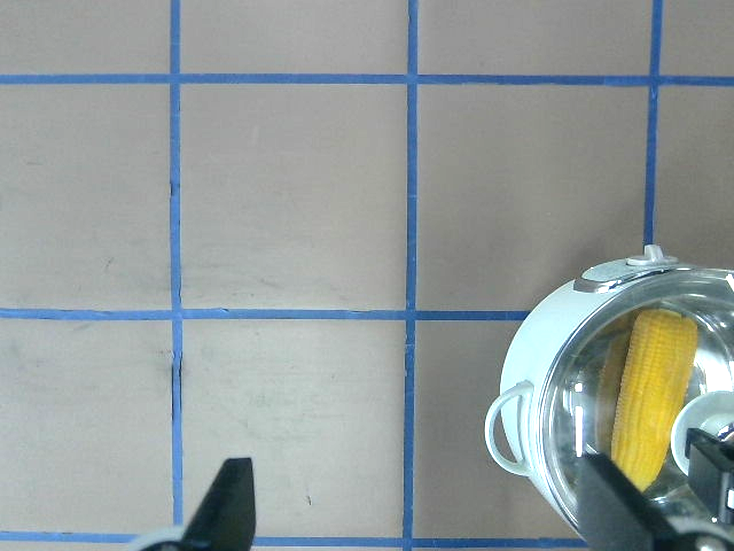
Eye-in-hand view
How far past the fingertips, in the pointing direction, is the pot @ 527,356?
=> 0.295 metres.
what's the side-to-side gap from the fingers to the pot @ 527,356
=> Right 0.123 metres.
